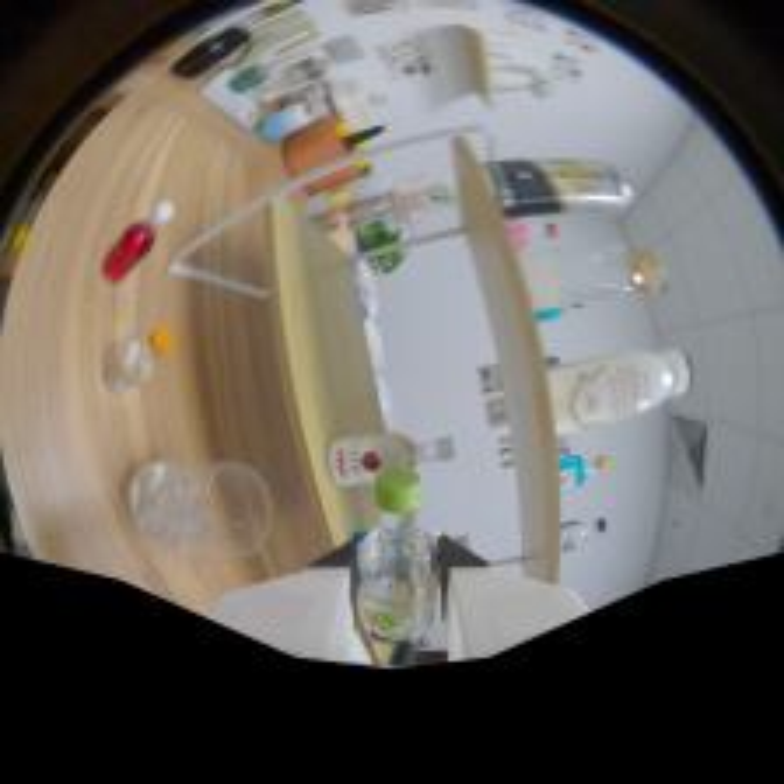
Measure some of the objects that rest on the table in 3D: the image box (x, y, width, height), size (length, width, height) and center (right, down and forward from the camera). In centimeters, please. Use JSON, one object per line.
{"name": "clear glass cup", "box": [130, 462, 143, 94], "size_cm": [6.6, 6.2, 13.8], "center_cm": [-15.8, 8.5, 17.6]}

